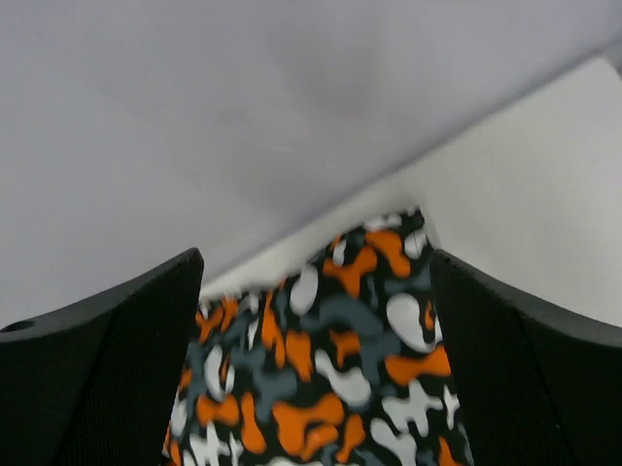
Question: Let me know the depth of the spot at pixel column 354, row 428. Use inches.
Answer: 14.0

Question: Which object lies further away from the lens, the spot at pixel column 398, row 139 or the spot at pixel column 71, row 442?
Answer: spot at pixel column 398, row 139

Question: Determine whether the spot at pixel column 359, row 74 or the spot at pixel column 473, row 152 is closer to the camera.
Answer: spot at pixel column 359, row 74

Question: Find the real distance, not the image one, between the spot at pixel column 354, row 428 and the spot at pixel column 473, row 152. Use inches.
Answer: 11.1

